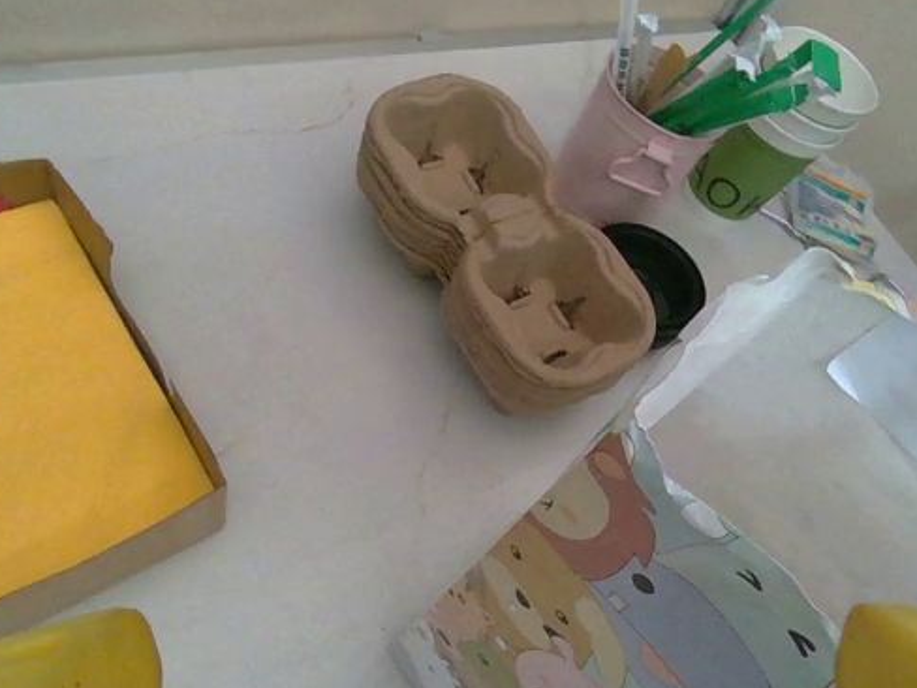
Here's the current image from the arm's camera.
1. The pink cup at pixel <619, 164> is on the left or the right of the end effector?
Right.
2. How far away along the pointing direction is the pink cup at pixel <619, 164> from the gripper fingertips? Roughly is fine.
About 0.43 meters.
